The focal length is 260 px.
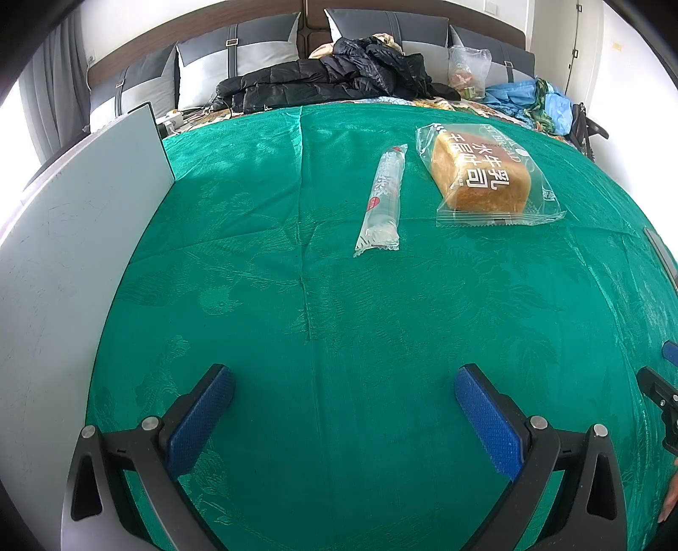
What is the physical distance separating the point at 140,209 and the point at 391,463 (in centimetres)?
25.0

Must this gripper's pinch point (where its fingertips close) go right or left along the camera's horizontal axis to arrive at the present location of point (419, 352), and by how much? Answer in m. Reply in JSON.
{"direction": "right", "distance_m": 0.036}

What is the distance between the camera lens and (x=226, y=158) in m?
0.242

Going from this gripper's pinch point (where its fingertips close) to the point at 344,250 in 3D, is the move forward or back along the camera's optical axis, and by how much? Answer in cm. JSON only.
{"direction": "forward", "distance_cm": 2.3}

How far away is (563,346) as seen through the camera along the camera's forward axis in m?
0.111

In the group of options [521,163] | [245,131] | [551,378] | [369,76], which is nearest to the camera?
[551,378]

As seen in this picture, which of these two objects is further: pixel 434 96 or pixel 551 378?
pixel 434 96

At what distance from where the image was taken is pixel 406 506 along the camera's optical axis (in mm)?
75

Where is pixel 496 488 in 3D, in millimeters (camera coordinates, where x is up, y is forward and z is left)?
(-86, 74, -67)

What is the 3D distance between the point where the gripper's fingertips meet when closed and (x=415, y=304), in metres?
0.047

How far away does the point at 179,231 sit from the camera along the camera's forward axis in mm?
170

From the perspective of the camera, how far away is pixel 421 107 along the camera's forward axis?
36.1 centimetres

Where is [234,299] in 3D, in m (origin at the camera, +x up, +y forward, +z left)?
(-0.004, 0.134, 0.059)

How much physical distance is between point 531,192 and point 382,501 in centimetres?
21.3

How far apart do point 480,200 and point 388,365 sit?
12.6 cm

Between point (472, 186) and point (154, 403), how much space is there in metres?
0.223

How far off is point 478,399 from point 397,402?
35 mm

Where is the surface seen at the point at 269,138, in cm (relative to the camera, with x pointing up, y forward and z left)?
(18.3, 26.6, 8.8)

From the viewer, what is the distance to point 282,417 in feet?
0.324

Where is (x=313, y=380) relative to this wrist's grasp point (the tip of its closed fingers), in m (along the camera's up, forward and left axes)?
(-0.004, -0.022, 0.012)

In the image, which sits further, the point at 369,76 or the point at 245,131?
the point at 369,76

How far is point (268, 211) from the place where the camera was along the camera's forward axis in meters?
0.177

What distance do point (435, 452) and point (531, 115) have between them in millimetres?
1318

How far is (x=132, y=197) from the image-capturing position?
0.152 metres

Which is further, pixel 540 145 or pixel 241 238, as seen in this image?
pixel 540 145

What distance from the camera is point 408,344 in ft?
0.387

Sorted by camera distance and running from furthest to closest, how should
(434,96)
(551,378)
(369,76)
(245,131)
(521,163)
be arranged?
(434,96) > (369,76) > (245,131) > (521,163) > (551,378)
